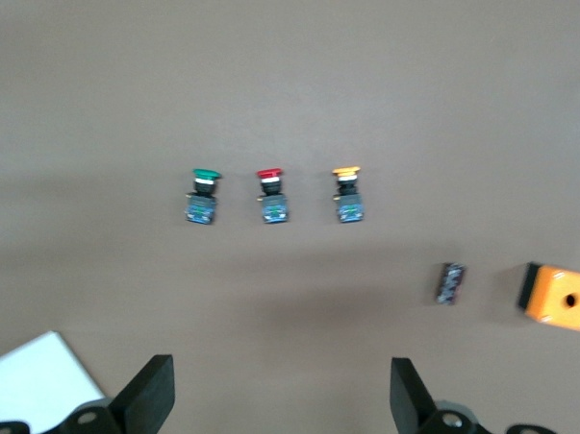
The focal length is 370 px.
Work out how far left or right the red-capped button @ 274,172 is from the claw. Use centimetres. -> 3.7 centimetres to the left.
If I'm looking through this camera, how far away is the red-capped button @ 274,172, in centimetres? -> 53.9 centimetres.
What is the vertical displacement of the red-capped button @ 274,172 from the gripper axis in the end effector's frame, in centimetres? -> 10.2 centimetres up.
